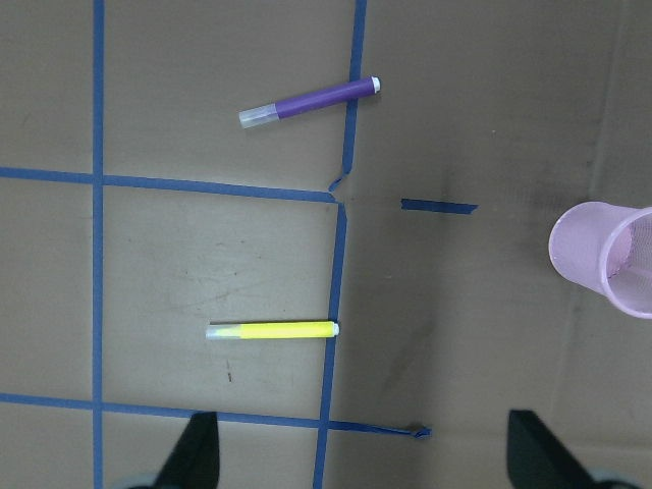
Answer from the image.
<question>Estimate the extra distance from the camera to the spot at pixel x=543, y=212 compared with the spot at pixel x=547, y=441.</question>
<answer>By about 33.8 centimeters.</answer>
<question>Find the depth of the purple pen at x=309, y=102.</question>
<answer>About 43.9 centimeters from the camera.</answer>
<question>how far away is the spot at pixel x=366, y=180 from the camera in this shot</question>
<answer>45.8 centimeters or so.</answer>
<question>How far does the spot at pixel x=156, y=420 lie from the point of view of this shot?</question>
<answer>I'd estimate 50.1 centimeters.</answer>
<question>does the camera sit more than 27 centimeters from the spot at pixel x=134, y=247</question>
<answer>yep</answer>
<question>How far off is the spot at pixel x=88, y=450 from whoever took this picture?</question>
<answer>I'd estimate 50.7 centimeters.</answer>
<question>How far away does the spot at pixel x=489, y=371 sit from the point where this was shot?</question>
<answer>That's 48.8 centimeters.</answer>
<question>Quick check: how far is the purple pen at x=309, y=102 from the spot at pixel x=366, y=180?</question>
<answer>roughly 9.1 centimeters</answer>
